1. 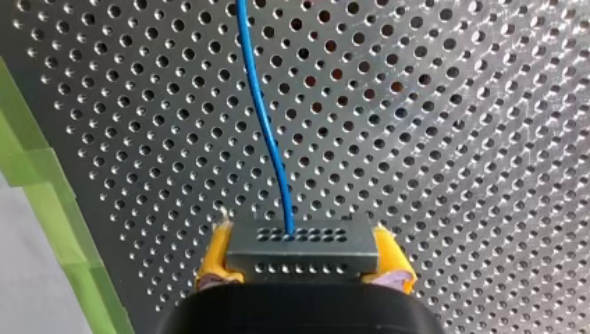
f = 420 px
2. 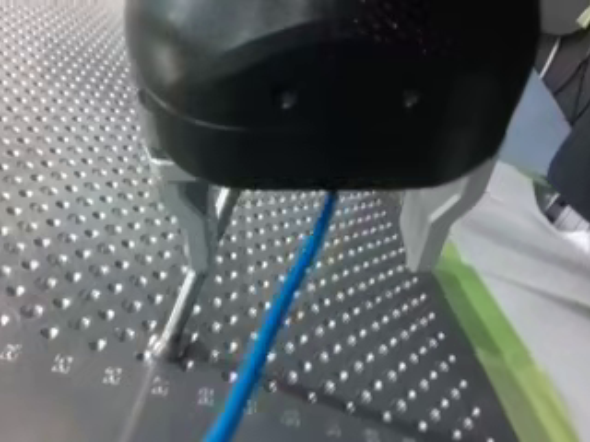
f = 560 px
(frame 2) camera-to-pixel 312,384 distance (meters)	0.269
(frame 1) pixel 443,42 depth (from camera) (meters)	0.294
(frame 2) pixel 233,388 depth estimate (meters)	0.245
